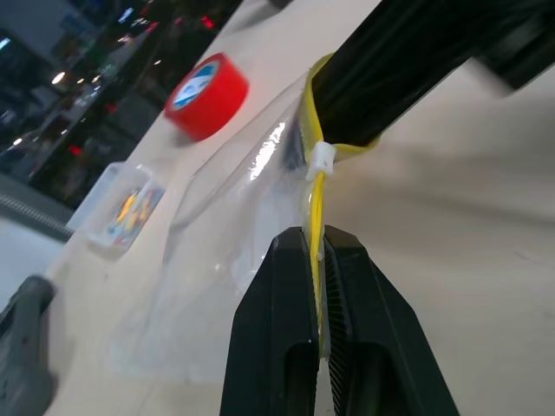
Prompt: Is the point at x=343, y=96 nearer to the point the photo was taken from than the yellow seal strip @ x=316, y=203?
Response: No

